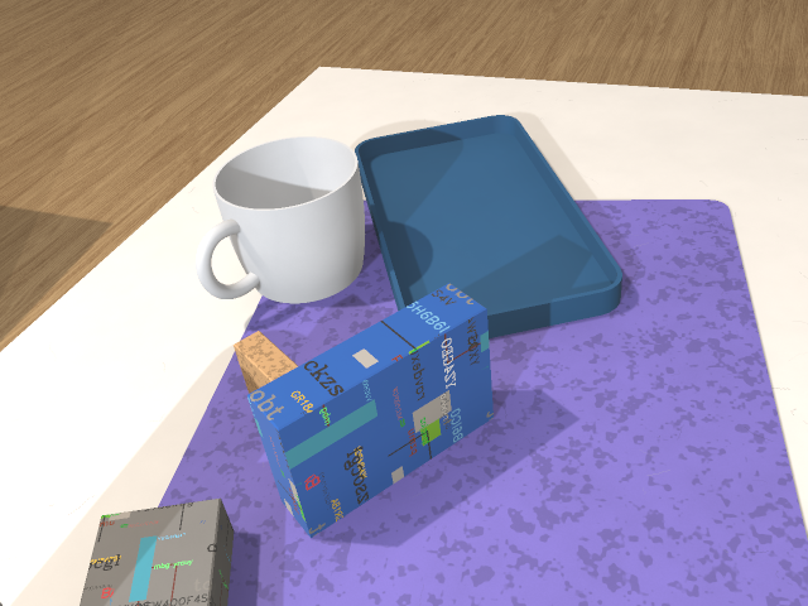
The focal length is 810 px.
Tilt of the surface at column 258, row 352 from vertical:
90°
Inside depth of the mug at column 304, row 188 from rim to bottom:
3 in
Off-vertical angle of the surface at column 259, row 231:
1°
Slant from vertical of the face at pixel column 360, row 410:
0°
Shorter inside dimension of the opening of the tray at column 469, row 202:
5 in
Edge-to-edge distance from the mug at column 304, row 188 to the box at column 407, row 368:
5 in
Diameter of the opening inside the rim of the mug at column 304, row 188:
4 in
